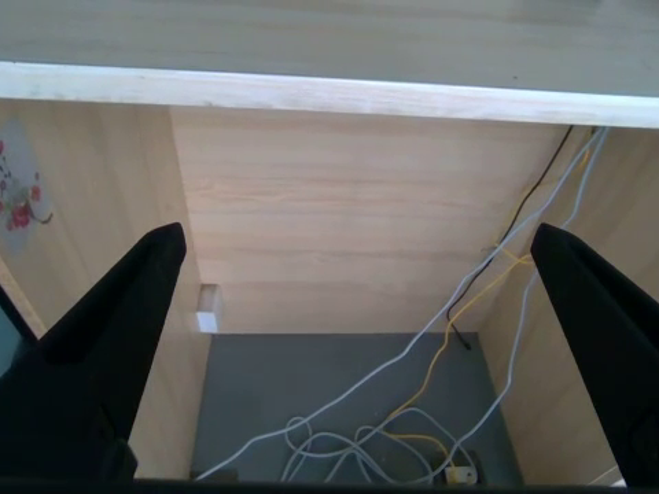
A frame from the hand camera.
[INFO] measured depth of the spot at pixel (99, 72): 10.6 in
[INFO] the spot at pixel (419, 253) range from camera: 46.1 in
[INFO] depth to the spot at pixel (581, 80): 11.7 in
